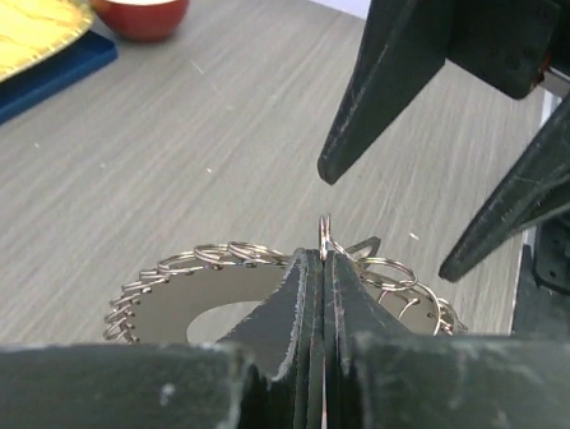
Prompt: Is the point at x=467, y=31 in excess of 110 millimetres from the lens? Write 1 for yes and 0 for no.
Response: 1

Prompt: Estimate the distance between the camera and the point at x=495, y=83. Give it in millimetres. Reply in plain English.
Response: Close to 191 millimetres.

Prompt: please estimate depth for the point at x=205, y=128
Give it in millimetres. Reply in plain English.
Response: That's 501 millimetres.

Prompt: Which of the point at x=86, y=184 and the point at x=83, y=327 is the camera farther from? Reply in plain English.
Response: Farther: the point at x=86, y=184

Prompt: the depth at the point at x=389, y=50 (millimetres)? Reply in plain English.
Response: I'd say 160 millimetres.

